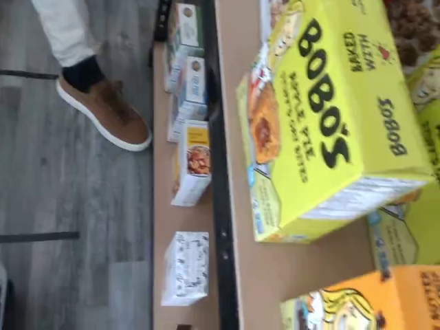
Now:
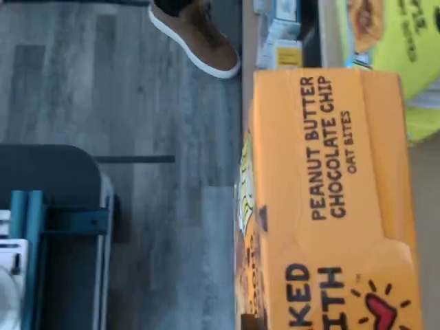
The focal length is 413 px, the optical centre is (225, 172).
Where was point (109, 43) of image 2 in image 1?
[11, 113]
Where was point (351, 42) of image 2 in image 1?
[252, 150]
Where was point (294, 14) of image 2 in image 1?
[202, 97]
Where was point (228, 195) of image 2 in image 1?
[138, 270]
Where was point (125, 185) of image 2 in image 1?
[22, 266]
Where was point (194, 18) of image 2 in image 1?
[105, 94]
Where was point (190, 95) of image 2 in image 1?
[99, 168]
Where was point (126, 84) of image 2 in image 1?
[29, 155]
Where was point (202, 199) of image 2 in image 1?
[109, 277]
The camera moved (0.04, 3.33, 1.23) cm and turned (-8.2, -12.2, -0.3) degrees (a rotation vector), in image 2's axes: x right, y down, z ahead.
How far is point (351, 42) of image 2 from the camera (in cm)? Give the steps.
Same point in image 1: (252, 150)
Lens distortion: small
Without the rotation = (252, 150) rotated by (8.2, 12.2, 0.3) degrees = (345, 88)
Disparity in y = 88 - 42 = 46 px
Pixels from centre = 88 - 172 = -84 px
Depth = (focal length × move down - pixels from centre × move ahead) / disparity = (413 × 3.33 - (-84) × 1.23) / 46 = (1375.29 - (-103.32)) / 46 = 1478.61 / 46 = 32.1 cm
